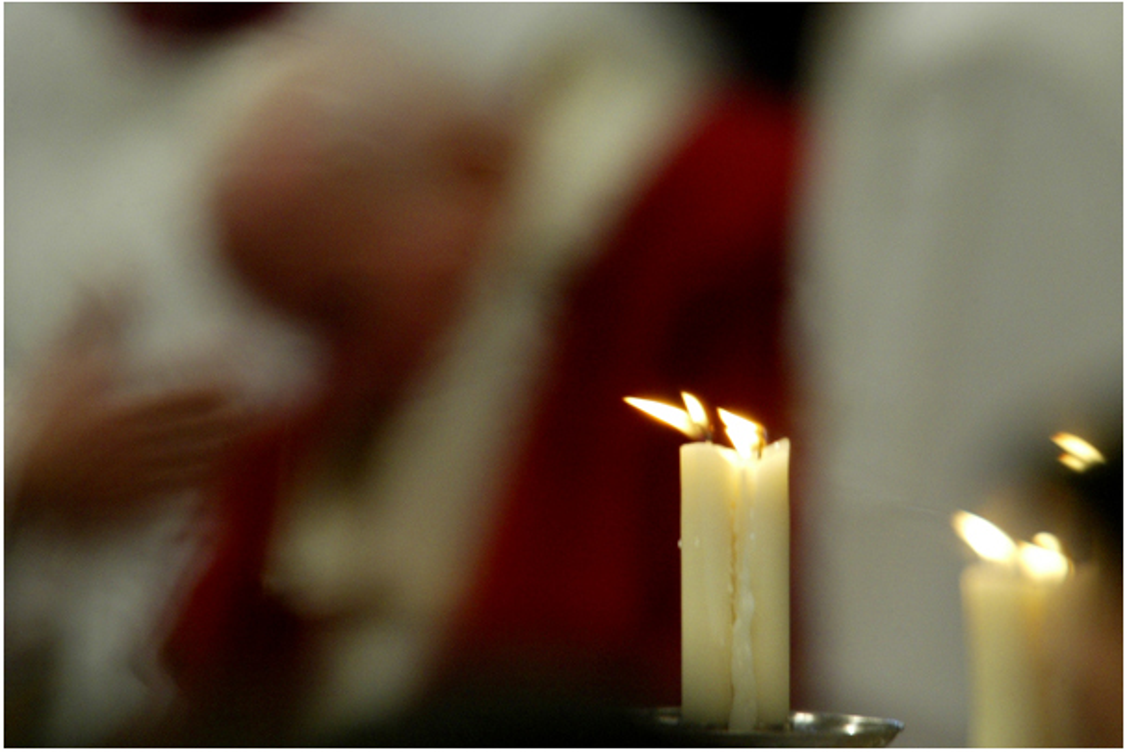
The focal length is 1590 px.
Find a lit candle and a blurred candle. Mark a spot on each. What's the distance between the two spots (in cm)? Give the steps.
Lit candle: pixel (730, 572), depth ≈ 81.2 cm
Blurred candle: pixel (1007, 634), depth ≈ 83.4 cm
Difference in the image plane ≈ 15.1 cm
Depth difference = 83.4 - 81.2 = 2.2 cm
Straight-line distance = sqrt(difference in the image plane^2 + depth difference^2) = sqrt(15.1^2 + 2.2^2) = 15.3 cm
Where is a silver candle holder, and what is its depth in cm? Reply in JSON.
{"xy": [784, 734], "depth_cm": 77.2}
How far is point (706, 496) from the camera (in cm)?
81.2
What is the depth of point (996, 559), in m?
0.852
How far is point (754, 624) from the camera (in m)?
0.811
